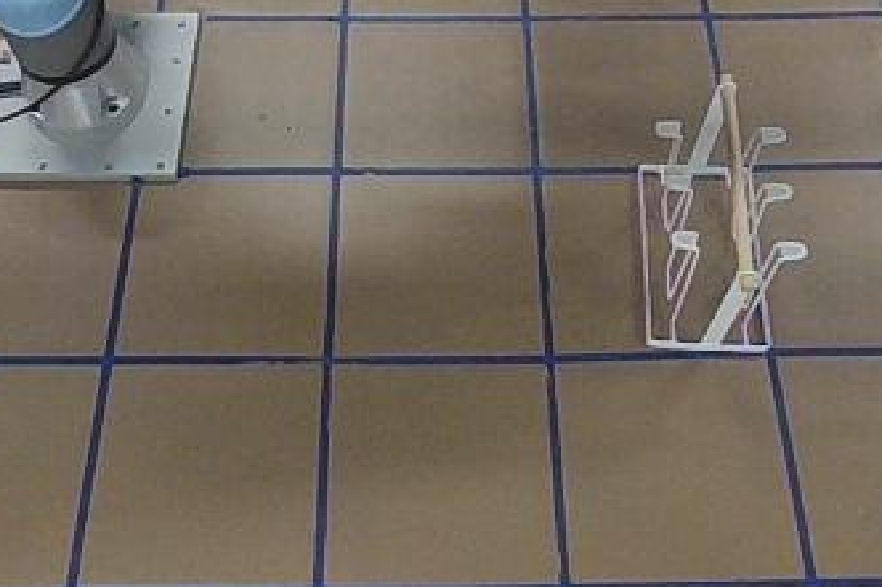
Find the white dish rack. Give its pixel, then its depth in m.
(713, 269), 1.107 m
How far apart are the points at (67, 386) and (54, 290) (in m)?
0.116
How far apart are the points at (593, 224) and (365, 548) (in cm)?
44.5
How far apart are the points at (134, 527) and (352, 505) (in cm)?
21.7
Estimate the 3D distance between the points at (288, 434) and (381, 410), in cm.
10.0
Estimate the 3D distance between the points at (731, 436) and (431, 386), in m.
0.316
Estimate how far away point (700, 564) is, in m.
0.953
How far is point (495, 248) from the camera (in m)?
1.123
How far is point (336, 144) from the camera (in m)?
1.202
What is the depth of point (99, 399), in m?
1.041
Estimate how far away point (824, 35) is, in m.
1.275
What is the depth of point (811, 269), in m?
1.111
